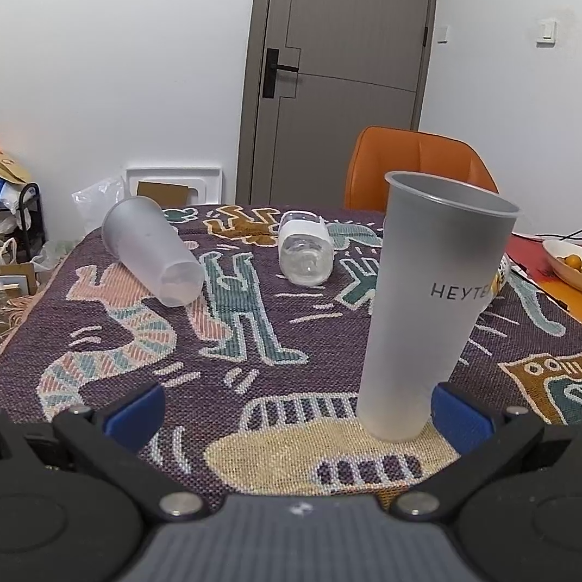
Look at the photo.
Give me the range from the camera to the frosted cup @ <445, 229>. In meters, please.
0.195 m
So how far is the patterned cloth @ <257, 367> from the frosted cup @ <445, 229>? In meters, please.
0.206 m
Exceeds 0.03 m in width: the plastic bottle @ <306, 254>?
Yes
Camera distance of the plastic bottle @ <306, 254>? In meters, please.
0.459 m
